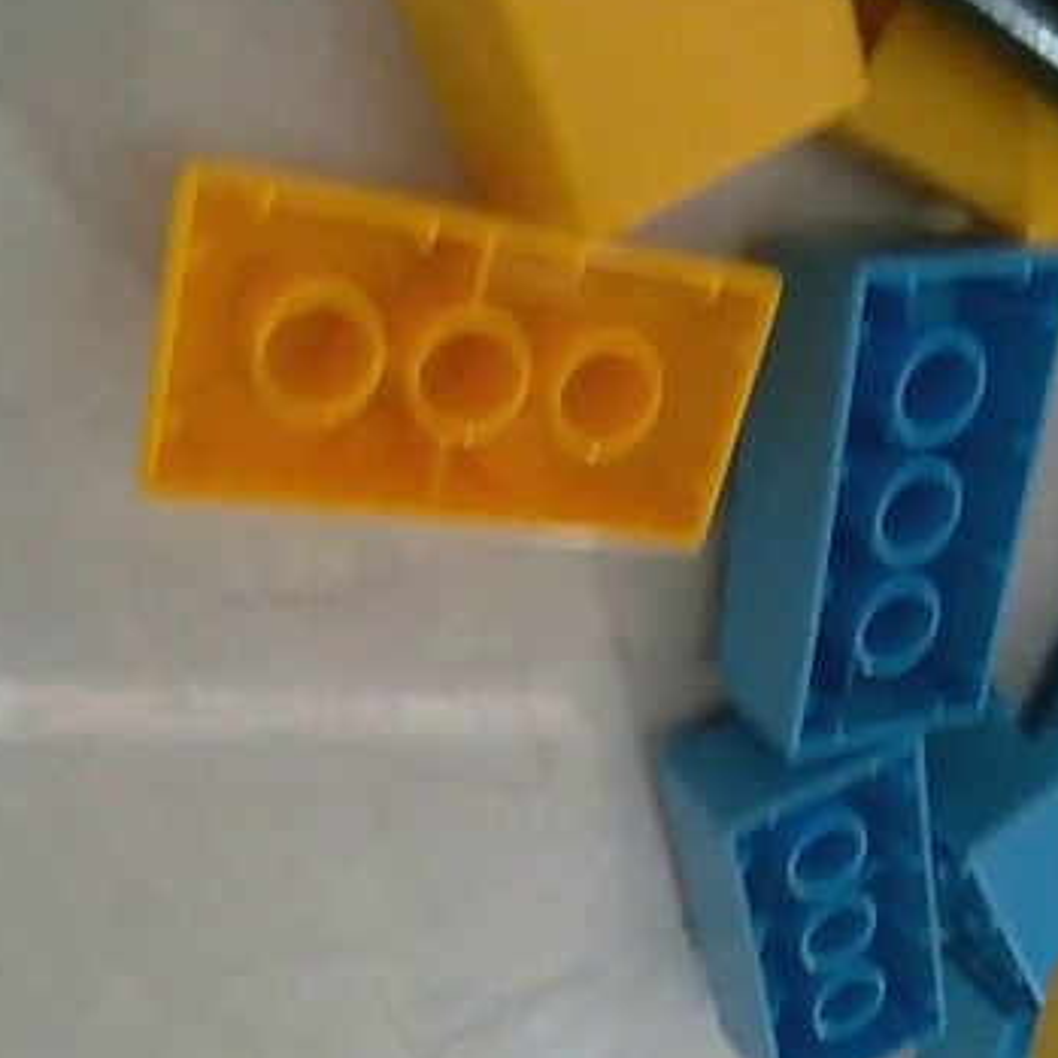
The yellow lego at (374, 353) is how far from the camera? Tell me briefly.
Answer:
Roughly 117 millimetres.
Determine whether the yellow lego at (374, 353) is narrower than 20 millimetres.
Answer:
no
